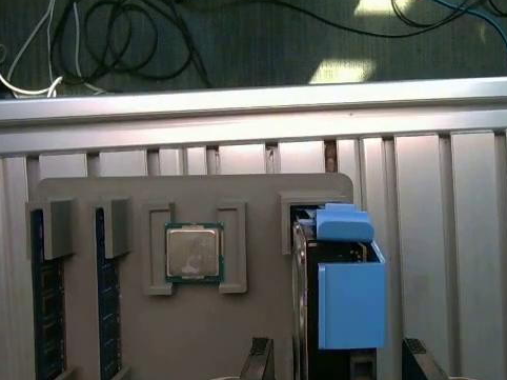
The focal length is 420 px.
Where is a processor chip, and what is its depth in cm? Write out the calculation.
Pixel: (194, 245)
Opposite edges: (194, 223), (194, 281)
Apparent span = 281 - 223 = 58 px
Actual span: about 3.7 cm
Depth = focal length * actual span / apparent span = 420 * 3.7 / 58 = 26.8 cm
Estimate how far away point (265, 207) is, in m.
0.275
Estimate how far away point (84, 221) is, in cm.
26.7
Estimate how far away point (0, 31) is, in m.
1.092
